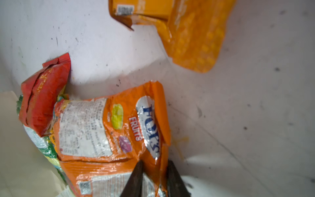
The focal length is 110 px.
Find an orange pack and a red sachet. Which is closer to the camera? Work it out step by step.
Orange pack: pixel (111, 129), depth ≈ 8.4 cm
Red sachet: pixel (42, 95), depth ≈ 12.5 cm
Depths: 8.4 < 12.5
Answer: orange pack
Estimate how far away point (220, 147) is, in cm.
7.2
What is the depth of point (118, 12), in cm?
6.7
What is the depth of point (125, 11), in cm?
6.5
